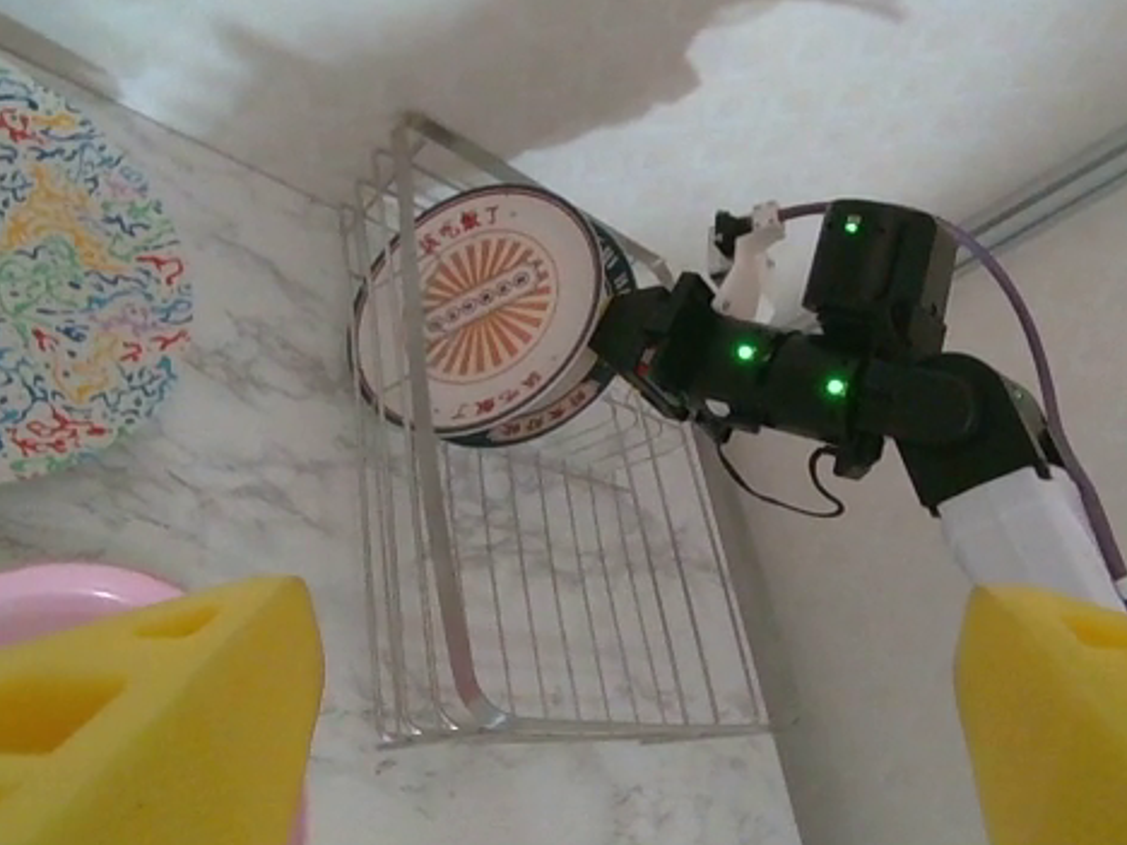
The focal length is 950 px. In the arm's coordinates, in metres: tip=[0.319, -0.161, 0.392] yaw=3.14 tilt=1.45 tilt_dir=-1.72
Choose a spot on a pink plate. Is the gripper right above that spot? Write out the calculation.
Pink plate: at (20, 605)
Going straight down, the gripper lands: below the picture
Offset right in the picture: about 0.022 m
Offset up in the picture: about 0.161 m
Picture right, in the arm's axes = (cos(yaw), sin(yaw)) = (cos(3.14), sin(3.14)) = (-1.000, 0.002)
Picture up, in the arm's axes = (-sin(yaw), cos(yaw)) = (-0.002, -1.000)
Move = offset right * picture right + offset up * picture up = 0.022 * (-1.000, 0.002) + 0.161 * (-0.002, -1.000) = (-0.022, -0.161) m
Goal = tip + move = (0.319, -0.161) + (-0.022, -0.161) = (0.297, -0.322) m
Length of the move = sqrt((-0.022)^2 + (-0.161)^2) = 0.162 m
Lined up (within 0.02 m)? 0.162 >= 0.02, so no
